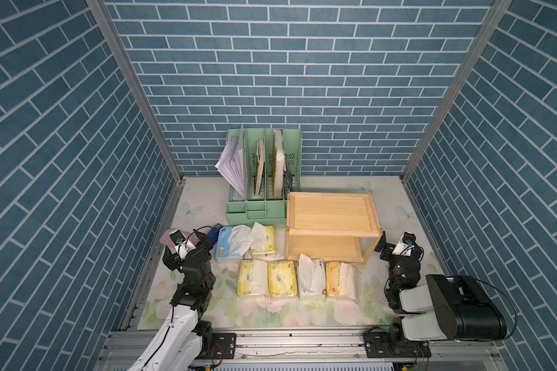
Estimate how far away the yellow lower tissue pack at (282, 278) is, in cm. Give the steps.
True size ≈ 10.3 cm
Endpoints: (268, 278), (297, 278)
Apparent size = 297 − 268 = 29 px
Focal length ≈ 240 px
Distance = focal length × true size / apparent size = 240 × 10.3 / 29 = 85.2 cm
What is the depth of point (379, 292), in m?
0.867
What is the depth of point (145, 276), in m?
0.938
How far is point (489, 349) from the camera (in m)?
0.754
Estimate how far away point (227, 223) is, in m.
1.037
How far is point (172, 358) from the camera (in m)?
0.501
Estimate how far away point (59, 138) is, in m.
0.597
